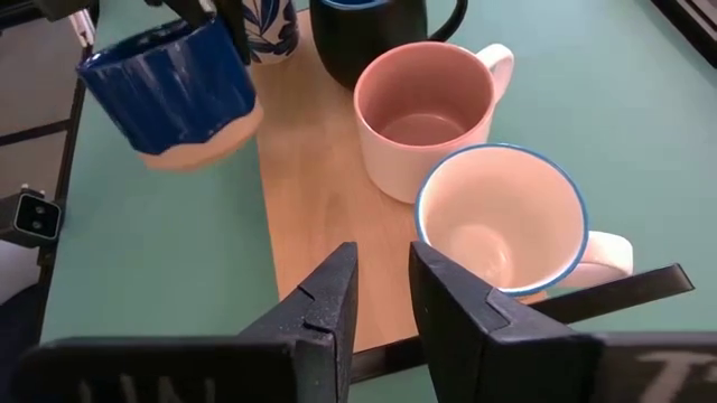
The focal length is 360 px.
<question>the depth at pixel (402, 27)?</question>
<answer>roughly 28.1 cm</answer>
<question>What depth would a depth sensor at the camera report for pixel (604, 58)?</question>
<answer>roughly 39.6 cm</answer>
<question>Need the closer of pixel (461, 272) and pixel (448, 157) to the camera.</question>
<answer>pixel (461, 272)</answer>
